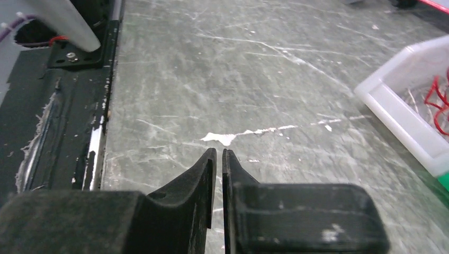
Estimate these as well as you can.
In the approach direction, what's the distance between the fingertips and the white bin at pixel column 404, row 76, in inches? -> 5.4 inches
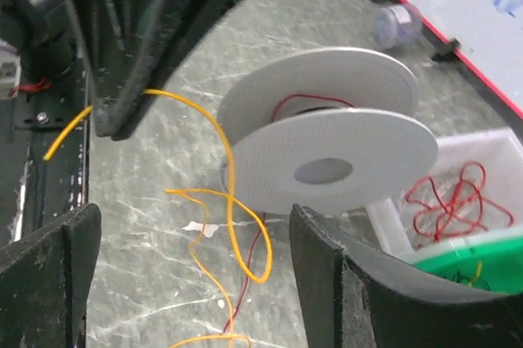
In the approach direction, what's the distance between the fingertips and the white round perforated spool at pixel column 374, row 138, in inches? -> 6.1 inches
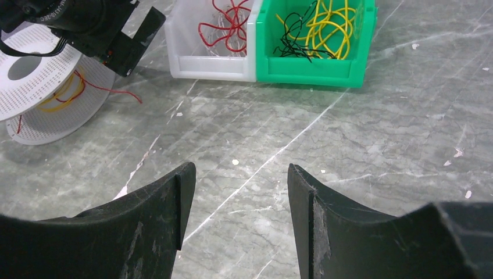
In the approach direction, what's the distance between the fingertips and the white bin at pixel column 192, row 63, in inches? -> 8.0 inches
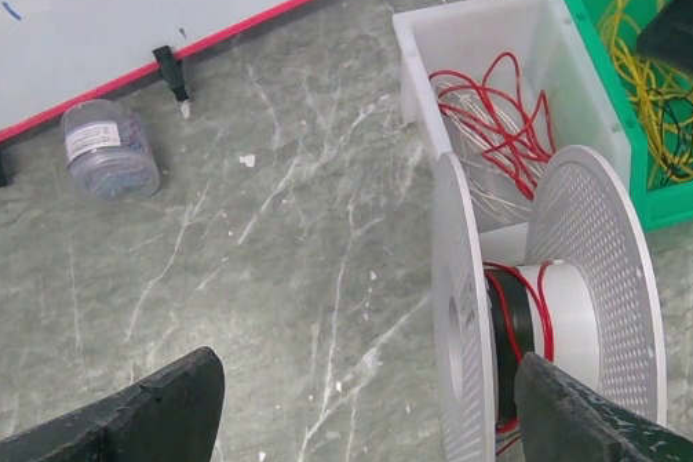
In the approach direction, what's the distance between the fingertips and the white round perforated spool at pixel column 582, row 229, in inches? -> 4.5 inches
